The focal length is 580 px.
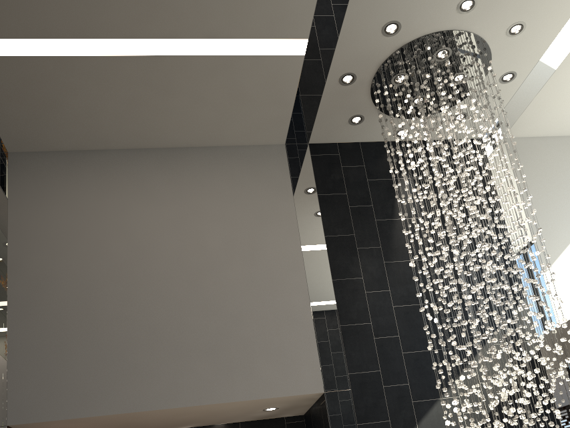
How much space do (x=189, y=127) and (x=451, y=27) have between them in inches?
116

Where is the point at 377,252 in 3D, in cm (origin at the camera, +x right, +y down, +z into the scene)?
(109, 46, 686)

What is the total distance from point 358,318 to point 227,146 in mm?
2636

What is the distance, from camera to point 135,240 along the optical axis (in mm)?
6509

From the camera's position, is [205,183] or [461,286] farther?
[205,183]

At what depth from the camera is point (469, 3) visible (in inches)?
238

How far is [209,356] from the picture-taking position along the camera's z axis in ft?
19.5

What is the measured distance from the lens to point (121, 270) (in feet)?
20.7

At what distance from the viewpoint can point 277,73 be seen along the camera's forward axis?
21.0 feet

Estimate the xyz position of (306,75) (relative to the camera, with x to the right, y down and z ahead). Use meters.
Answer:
(0.23, -1.40, 6.48)

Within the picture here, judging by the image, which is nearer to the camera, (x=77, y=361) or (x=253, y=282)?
(x=77, y=361)

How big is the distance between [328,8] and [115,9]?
74.6 inches

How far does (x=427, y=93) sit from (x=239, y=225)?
8.11 feet

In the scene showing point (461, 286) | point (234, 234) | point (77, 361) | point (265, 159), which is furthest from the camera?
point (265, 159)

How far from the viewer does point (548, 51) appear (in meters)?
6.70

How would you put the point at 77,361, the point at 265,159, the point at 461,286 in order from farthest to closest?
the point at 265,159 → the point at 461,286 → the point at 77,361

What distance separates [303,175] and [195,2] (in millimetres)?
2413

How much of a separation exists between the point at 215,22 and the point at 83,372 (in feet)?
11.8

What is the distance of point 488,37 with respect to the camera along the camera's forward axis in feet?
21.0

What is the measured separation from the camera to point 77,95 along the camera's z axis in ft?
20.5

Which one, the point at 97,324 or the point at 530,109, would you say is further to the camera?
the point at 530,109

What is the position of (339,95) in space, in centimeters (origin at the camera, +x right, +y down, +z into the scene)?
(60, -127, 683)

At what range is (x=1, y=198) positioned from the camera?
6533 millimetres
